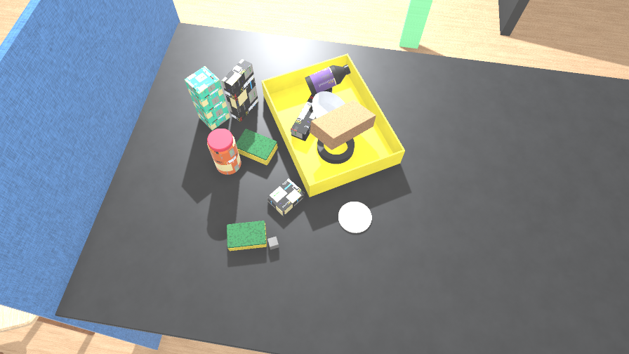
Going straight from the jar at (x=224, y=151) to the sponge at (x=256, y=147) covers 14 cm.
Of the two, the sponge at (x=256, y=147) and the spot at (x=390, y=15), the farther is the spot at (x=390, y=15).
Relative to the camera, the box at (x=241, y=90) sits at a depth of 126 cm.
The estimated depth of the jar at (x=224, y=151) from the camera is 116 cm.
